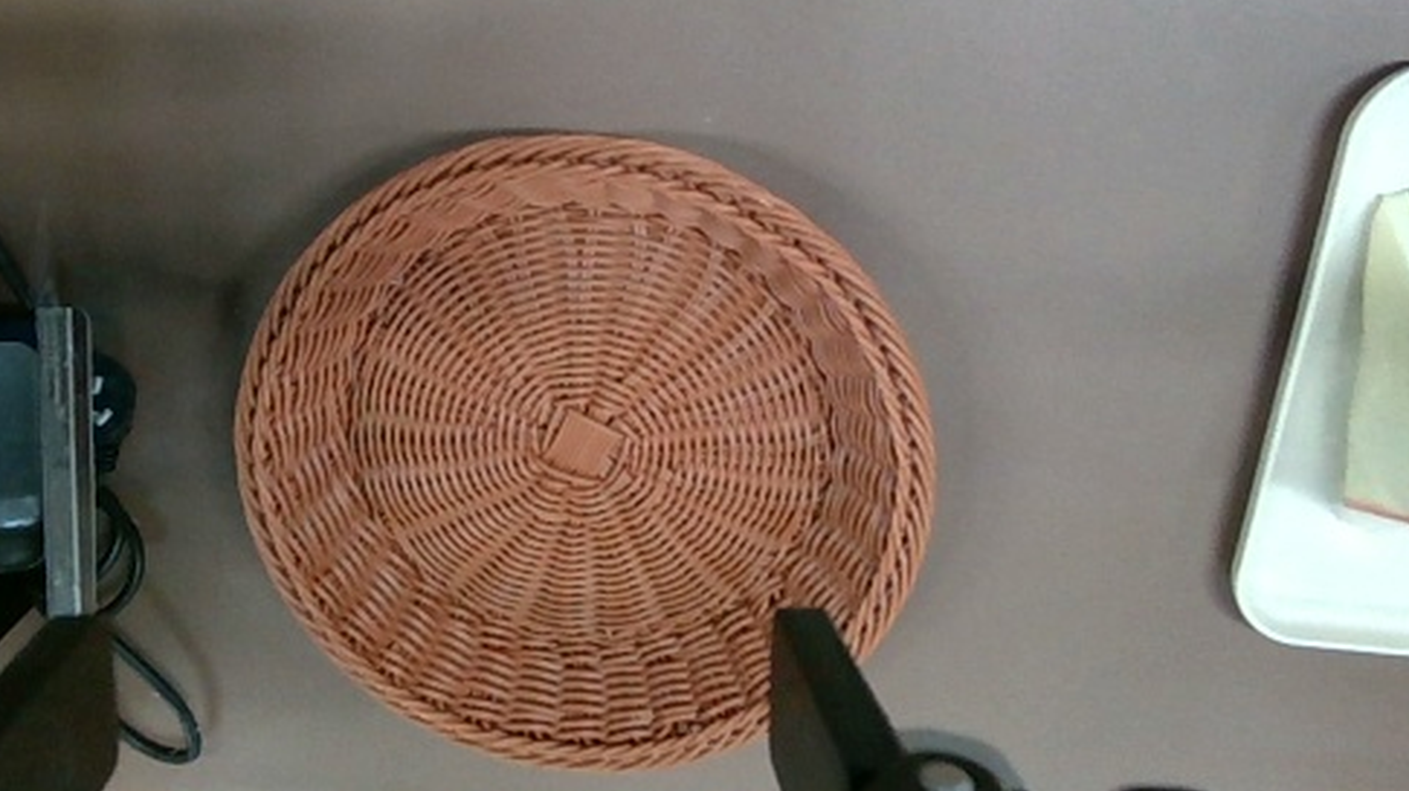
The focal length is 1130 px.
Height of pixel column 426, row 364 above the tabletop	1.5 cm
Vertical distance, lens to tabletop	47.6 cm
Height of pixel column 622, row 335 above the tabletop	1.8 cm
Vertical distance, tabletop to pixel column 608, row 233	1.8 cm
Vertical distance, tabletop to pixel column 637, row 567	1.6 cm
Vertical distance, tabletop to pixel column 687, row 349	1.8 cm
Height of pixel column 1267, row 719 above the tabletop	0.0 cm
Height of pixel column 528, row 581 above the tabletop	1.6 cm
